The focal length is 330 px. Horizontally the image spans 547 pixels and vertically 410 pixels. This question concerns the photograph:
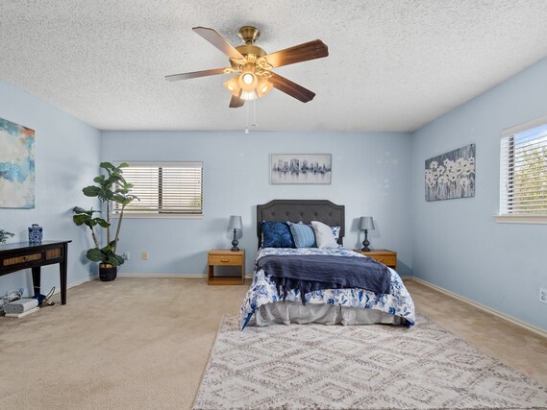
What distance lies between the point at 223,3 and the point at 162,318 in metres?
2.80

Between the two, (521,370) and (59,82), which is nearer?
(521,370)

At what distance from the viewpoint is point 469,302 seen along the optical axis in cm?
390

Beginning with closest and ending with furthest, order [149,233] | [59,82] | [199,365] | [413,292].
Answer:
[199,365] < [59,82] < [413,292] < [149,233]

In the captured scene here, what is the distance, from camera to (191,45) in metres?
2.65

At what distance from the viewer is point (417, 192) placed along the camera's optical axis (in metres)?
5.30

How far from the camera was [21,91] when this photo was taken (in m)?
3.55

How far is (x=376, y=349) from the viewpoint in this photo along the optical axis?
2.54 meters

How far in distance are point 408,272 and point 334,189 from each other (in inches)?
71.2

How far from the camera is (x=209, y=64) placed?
2986mm

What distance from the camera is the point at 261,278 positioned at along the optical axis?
3.08 m

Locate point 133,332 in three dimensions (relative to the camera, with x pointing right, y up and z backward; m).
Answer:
(-1.23, -1.12, -2.82)

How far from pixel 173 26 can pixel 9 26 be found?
123 centimetres

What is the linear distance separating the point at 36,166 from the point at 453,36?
14.6ft

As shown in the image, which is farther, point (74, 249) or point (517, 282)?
point (74, 249)

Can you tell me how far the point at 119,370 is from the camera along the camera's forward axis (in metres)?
2.13

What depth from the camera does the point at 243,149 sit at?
5421mm

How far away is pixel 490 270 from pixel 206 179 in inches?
159

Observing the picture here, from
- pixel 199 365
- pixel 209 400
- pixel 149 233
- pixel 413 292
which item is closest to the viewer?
pixel 209 400

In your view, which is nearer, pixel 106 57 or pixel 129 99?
pixel 106 57

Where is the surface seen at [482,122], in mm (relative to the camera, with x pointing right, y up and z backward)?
(2346, 932, -3782)

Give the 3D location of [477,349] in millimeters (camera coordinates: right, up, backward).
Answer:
(1554, -1102, -2564)

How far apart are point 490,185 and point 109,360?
400 centimetres
